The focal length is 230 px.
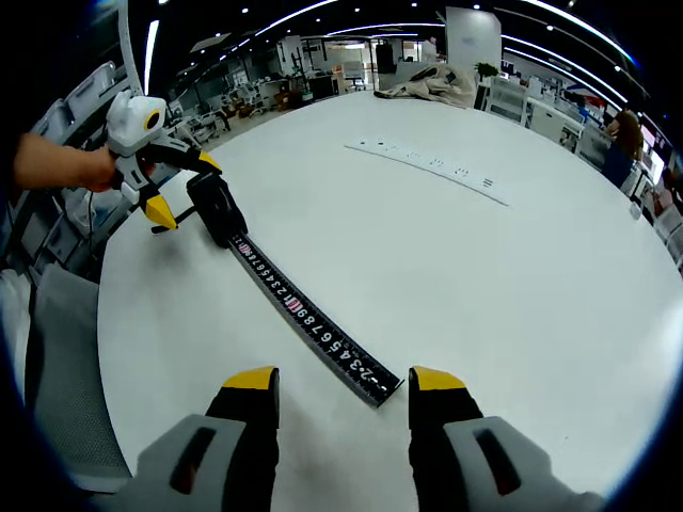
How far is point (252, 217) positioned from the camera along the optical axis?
11.10 inches

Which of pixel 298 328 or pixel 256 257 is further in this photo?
pixel 256 257

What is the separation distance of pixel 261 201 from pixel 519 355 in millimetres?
355

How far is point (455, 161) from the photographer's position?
319 mm

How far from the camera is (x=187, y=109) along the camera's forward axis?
340.1 centimetres

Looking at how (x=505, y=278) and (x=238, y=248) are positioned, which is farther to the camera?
(x=238, y=248)

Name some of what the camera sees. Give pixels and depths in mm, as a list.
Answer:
- blade [303,316]: 172 mm

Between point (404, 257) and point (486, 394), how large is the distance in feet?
0.469

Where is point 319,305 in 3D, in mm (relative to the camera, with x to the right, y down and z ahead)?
(-22, 36, 191)

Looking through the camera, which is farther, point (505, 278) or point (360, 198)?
point (360, 198)

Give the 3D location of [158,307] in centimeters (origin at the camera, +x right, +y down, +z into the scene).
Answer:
(-23.5, 5.6, 20.8)

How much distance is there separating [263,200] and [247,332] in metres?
0.199

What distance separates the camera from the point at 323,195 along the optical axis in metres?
0.288

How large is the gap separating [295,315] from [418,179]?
0.797ft

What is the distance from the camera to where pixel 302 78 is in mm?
3629

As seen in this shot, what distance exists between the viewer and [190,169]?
0.839ft

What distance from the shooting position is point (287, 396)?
0.144 metres

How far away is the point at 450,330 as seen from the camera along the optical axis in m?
0.161
